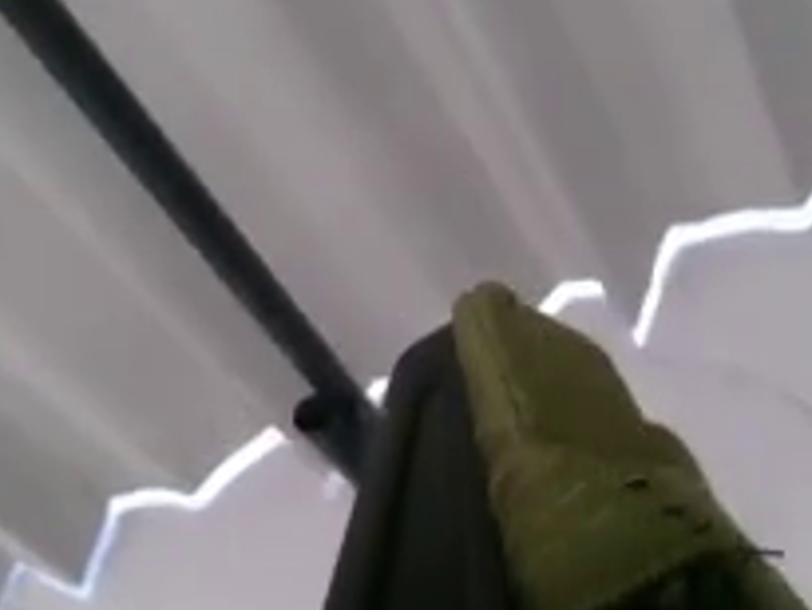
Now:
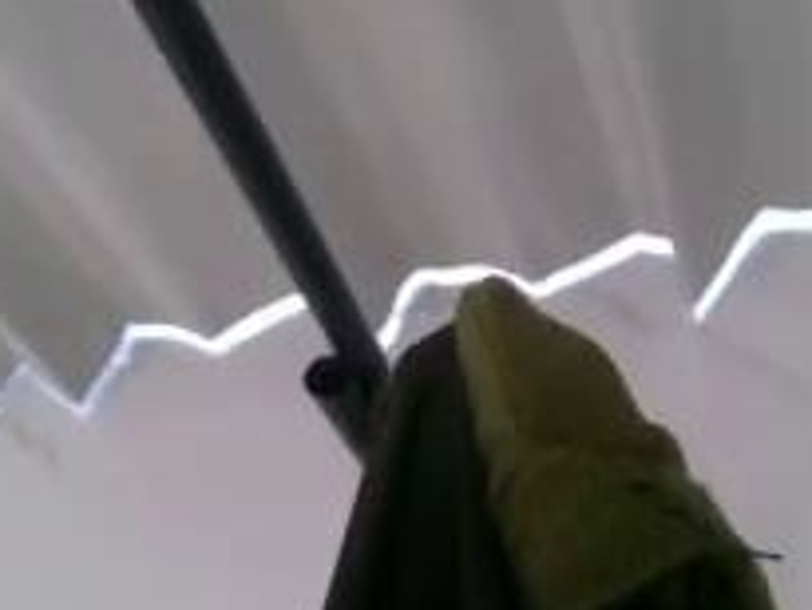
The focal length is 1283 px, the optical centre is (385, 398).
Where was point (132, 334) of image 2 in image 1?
[116, 507]
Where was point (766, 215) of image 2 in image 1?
[674, 233]
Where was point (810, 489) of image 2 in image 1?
[787, 467]
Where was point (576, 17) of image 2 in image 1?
[453, 94]
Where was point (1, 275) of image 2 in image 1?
out of view
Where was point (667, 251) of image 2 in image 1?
[596, 291]
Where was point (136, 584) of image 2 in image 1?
out of view
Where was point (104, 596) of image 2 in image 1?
out of view
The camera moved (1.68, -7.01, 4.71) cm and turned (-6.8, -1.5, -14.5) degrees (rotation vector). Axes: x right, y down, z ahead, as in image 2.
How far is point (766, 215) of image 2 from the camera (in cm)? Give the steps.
In image 1: (674, 233)
Lens distortion: small
With the camera's turn undone = (674, 233) rotated by (6.8, 1.5, 14.5) degrees = (768, 160)
Disparity in y = 160 − 215 = -55 px
Pixels from centre = 160 − 398 = -238 px
Depth = (focal length × move down − pixels from centre × move ahead) ÷ disparity = (1283 × (-7.01) − (-238) × 4.71) ÷ (-55) = (-8993.83 − (-1120.98)) ÷ (-55) = -7872.85 ÷ (-55) = 143.1 cm
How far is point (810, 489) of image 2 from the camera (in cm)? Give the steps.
In image 1: (787, 467)
Lens distortion: small
With the camera's turn undone = (787, 467) rotated by (6.8, 1.5, 14.5) degrees = (811, 419)
Disparity in y = 419 − 489 = -70 px
Pixels from centre = 419 − 398 = 21 px
Depth = (focal length × move down − pixels from centre × move ahead) ÷ disparity = (1283 × (-7.01) − 21 × 4.71) ÷ (-70) = (-8993.83 − 98.91) ÷ (-70) = -9092.74 ÷ (-70) = 129.9 cm
